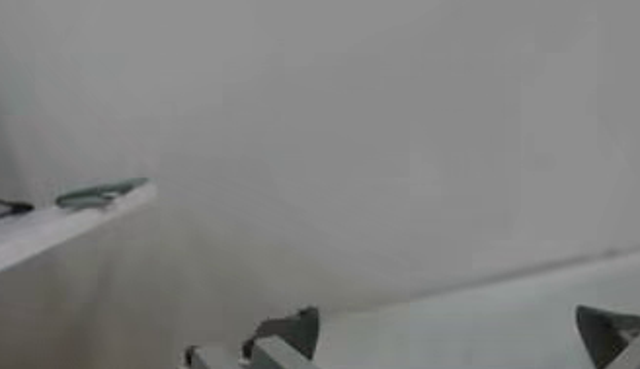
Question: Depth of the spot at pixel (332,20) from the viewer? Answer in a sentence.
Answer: Along the camera's viewing axis, the spot at pixel (332,20) is 70.6 cm out.

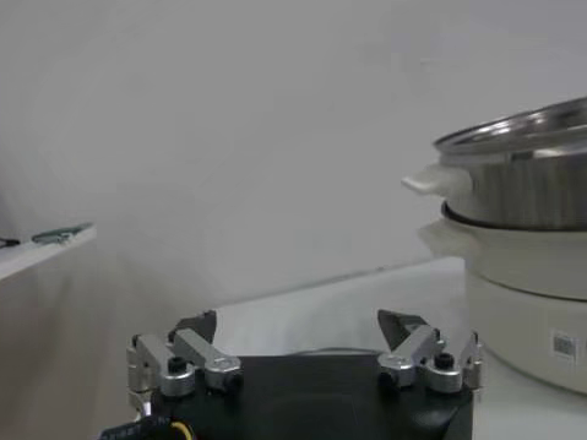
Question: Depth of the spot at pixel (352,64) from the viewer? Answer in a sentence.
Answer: Along the camera's viewing axis, the spot at pixel (352,64) is 66.7 cm out.

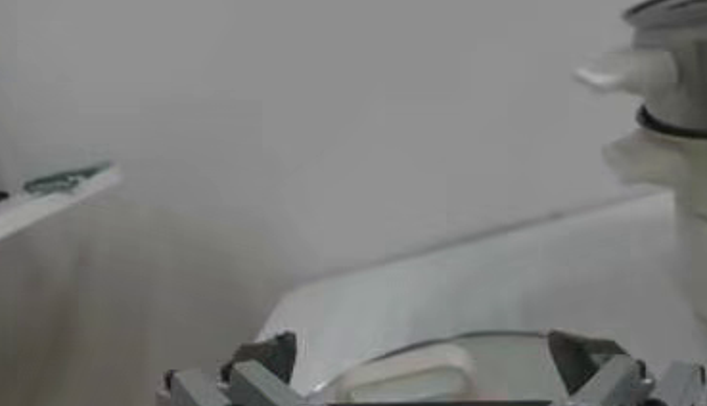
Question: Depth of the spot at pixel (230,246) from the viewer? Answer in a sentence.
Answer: Along the camera's viewing axis, the spot at pixel (230,246) is 80.7 cm out.

